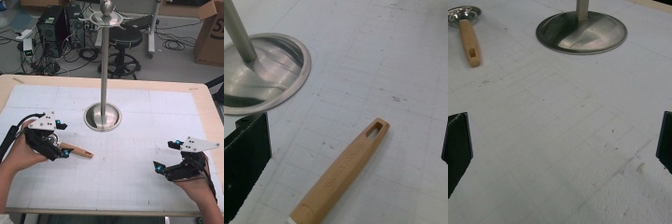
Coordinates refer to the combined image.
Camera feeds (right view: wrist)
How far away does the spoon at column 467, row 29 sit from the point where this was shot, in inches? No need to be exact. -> 12 in
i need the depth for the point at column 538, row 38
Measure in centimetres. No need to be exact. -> 32 cm
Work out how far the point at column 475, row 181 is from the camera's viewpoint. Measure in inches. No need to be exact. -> 7 in
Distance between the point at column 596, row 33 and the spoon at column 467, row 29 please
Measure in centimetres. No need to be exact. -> 21 cm
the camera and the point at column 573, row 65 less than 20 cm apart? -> no
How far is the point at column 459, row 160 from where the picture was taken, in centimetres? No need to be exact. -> 7 cm
